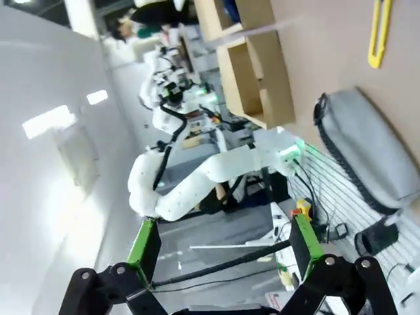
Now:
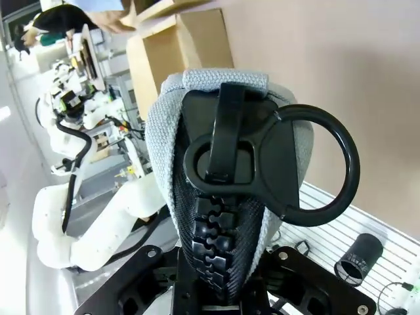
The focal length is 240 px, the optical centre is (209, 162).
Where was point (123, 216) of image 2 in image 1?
[203, 180]
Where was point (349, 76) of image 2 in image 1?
[344, 80]
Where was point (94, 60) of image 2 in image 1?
[190, 56]
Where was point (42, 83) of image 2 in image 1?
[138, 72]
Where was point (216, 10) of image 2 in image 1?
[273, 31]
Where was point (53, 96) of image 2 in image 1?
[158, 84]
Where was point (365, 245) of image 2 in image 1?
[383, 225]
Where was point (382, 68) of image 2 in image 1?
[359, 73]
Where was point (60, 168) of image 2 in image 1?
[154, 149]
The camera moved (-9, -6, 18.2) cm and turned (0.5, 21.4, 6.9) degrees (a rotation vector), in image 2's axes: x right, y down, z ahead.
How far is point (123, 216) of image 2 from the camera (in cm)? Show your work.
Same point in image 1: (203, 180)
Lens distortion: too large to triangulate
Depth ≈ 67.8 cm
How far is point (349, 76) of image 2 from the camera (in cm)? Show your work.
Same point in image 1: (344, 80)
Lens distortion: too large to triangulate
Depth ≈ 22.9 cm
